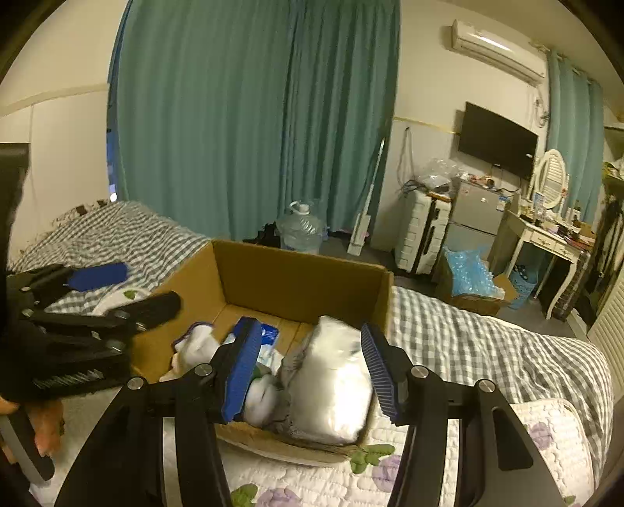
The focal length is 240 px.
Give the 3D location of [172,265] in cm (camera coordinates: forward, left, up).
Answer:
(41.3, 27.0, -0.7)

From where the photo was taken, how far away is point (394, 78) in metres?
1.44

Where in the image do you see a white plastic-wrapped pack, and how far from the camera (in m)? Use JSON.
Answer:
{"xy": [332, 382], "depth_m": 0.124}

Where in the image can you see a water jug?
(302, 228)

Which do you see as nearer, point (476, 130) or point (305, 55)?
point (476, 130)

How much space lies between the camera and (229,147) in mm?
1356

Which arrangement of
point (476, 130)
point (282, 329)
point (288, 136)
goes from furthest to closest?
point (288, 136)
point (476, 130)
point (282, 329)

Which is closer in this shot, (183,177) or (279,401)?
(279,401)

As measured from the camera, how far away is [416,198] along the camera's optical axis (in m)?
1.44

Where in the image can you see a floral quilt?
(449, 468)

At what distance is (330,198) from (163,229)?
5.767 feet

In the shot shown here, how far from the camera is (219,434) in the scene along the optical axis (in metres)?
0.13

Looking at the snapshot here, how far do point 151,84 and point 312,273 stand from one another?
1.14 m

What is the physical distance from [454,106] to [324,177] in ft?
4.33

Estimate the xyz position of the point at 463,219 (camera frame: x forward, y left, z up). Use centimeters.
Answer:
(139.3, -103.8, 28.9)

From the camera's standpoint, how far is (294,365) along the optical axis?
0.476ft

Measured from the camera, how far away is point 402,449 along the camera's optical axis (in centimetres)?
17.7

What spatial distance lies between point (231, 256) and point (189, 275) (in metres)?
0.06

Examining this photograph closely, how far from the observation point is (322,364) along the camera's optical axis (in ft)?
0.44

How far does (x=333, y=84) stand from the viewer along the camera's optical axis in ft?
5.32
